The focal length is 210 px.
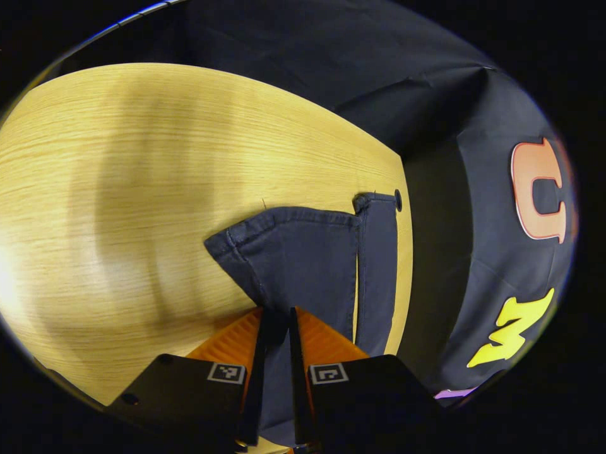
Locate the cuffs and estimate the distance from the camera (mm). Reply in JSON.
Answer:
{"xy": [291, 218], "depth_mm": 177}

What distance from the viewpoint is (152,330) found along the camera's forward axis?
86 millimetres

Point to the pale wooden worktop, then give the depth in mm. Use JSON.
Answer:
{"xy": [133, 190], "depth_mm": 86}

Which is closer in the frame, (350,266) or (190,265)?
(190,265)

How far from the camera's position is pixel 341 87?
0.477 metres

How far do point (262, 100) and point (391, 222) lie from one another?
0.323m

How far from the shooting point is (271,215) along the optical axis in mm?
158

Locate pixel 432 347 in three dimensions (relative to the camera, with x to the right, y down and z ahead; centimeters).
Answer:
(54.4, 54.2, 54.9)

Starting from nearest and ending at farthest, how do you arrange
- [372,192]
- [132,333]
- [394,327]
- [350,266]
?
[132,333]
[350,266]
[372,192]
[394,327]

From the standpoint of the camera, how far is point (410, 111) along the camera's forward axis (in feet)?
1.640

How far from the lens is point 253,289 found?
0.146 m

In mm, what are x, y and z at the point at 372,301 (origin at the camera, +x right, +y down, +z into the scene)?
(121, 143, 311)

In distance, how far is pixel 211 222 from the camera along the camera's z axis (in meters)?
0.127

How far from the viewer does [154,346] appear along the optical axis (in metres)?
0.084

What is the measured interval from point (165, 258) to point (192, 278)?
0.024m

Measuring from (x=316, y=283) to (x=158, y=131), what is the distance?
0.673 ft

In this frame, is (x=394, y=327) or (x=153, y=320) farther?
(x=394, y=327)

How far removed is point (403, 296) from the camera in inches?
20.39

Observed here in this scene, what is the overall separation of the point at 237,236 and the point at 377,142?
41.5 centimetres
